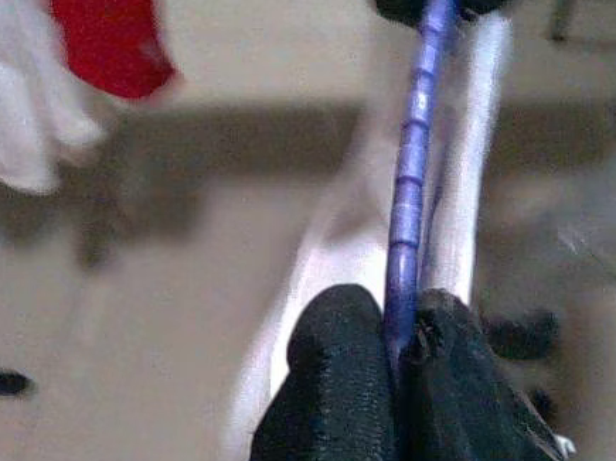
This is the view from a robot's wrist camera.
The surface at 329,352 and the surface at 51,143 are 656 millimeters apart.
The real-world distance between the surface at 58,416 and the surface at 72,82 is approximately 576 millimeters.
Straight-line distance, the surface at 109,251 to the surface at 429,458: 1110 millimeters.
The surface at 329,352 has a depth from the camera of 70 millimeters.
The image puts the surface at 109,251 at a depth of 1099 millimeters.
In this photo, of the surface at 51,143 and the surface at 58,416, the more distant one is the surface at 58,416.
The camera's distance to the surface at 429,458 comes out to 59 millimeters.
